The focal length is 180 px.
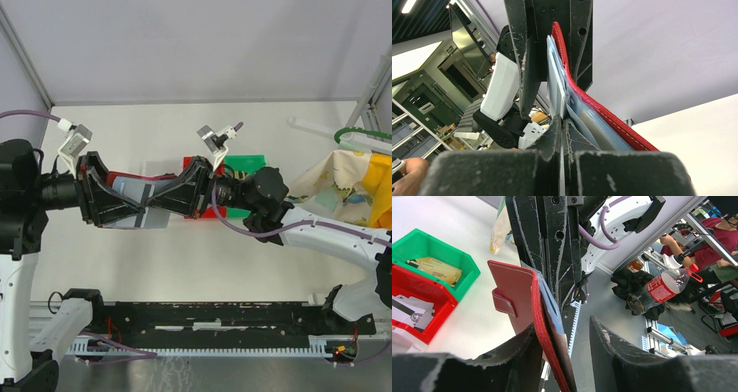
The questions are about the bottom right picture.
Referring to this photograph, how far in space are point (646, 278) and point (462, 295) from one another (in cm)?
83.1

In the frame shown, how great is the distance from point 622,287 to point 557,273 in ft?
2.512

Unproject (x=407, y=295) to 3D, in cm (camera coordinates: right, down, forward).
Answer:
(-38.2, 0.4, 44.7)

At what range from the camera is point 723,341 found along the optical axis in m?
3.432

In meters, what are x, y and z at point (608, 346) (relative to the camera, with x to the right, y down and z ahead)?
(0.020, 0.024, 0.082)

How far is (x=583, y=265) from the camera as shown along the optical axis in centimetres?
58.7

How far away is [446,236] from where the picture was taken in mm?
589

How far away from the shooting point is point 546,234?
17.8cm

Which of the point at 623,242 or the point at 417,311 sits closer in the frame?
the point at 417,311

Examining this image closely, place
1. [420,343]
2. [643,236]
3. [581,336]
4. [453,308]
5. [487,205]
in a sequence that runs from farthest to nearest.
[643,236]
[487,205]
[581,336]
[453,308]
[420,343]

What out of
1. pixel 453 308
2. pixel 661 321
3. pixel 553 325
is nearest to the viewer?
pixel 553 325

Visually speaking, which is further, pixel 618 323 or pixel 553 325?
pixel 618 323

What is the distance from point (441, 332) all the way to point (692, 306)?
13.777 ft

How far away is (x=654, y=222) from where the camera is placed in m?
0.765

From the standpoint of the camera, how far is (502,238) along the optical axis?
461mm

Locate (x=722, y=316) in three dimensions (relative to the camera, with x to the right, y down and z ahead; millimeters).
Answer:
(3324, 469, 3747)

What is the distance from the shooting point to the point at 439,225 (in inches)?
23.65

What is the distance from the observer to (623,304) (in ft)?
2.895

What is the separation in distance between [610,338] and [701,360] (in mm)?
62

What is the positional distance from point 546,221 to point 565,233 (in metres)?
0.022

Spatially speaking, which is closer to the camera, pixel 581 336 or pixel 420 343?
pixel 420 343

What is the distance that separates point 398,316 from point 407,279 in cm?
8.4

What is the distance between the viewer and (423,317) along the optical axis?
42.9 cm
